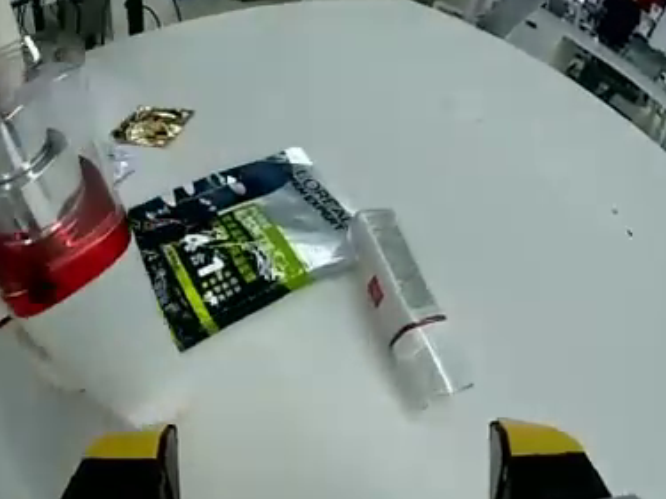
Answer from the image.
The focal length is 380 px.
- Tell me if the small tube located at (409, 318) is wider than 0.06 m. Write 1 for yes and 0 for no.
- 0
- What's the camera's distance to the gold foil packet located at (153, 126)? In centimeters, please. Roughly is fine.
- 30 cm
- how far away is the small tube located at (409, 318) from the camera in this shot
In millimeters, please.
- 188 mm
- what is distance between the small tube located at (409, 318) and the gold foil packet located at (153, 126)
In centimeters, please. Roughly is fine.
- 28 cm
